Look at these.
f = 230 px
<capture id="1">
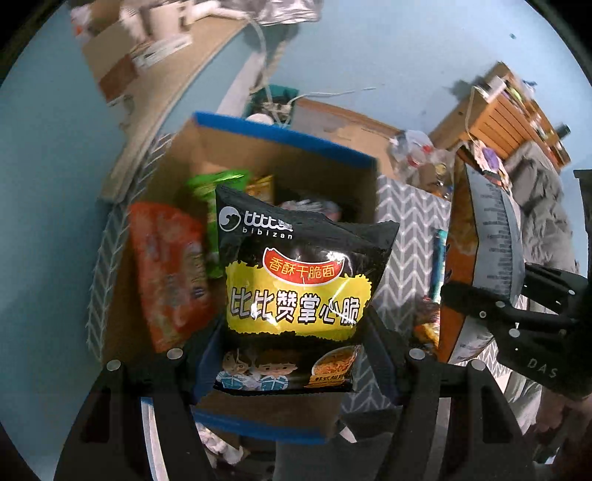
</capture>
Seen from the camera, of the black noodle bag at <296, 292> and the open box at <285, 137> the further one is the open box.
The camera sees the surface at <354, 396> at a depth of 267 mm.
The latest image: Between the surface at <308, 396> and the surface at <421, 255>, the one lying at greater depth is the surface at <421, 255>.
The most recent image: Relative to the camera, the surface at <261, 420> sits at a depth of 172 mm.
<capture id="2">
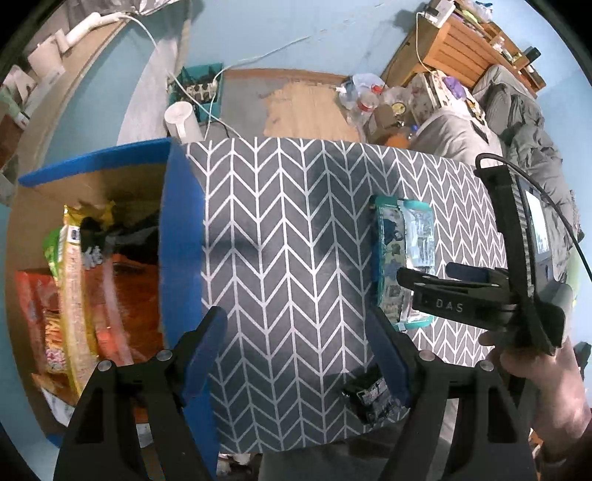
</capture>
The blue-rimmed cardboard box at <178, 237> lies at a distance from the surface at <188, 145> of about 152 mm.
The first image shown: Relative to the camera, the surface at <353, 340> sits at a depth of 96 mm.
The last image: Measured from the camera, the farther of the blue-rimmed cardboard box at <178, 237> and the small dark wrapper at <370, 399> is the small dark wrapper.
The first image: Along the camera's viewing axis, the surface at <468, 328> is 100 mm out.
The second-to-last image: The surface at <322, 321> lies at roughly 91 mm from the camera.
